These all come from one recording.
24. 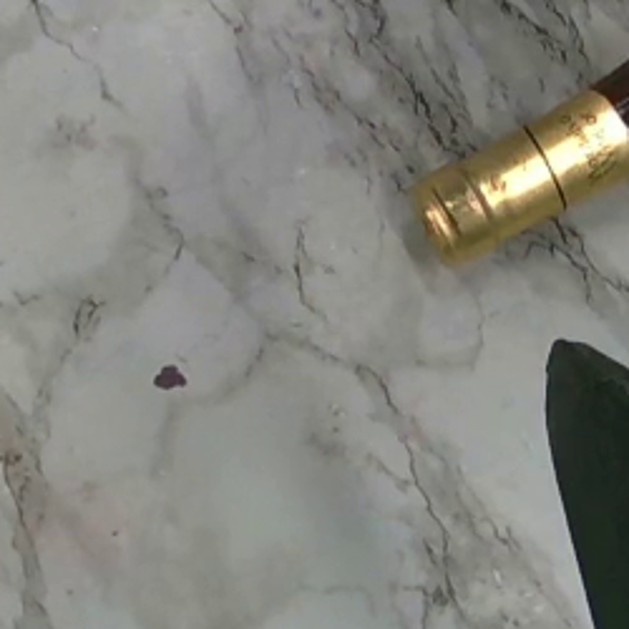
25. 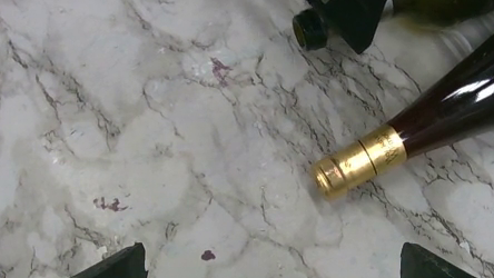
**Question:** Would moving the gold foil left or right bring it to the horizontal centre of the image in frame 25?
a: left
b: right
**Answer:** a: left

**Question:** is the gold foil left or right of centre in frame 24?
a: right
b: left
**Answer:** a: right

